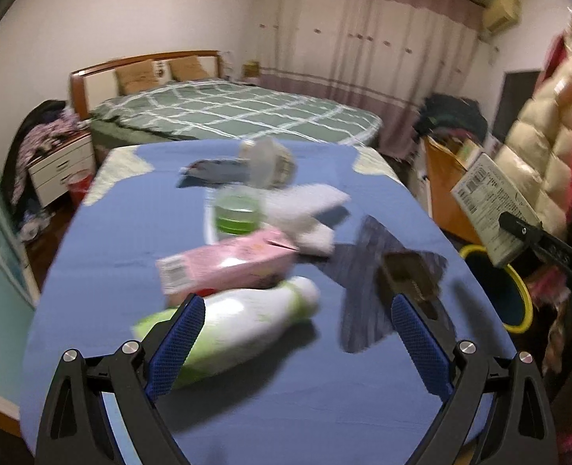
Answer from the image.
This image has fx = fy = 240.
how far away is point (185,61) from the camera in this shot
=> 196.1 centimetres.
closer to camera: point (418,394) or point (171,214)?
=> Point (418,394).
Where in the image do you see a green cup, and how far from the camera (in cm)? Don't guess: give "missing" if it isn't shown.
=> (236,212), 22.5 centimetres
What is the true 3D distance from the pink carton seen at (227,263) to point (234,128)? Don't guess: give "missing" if it isn't shown.
=> 110.6 centimetres.
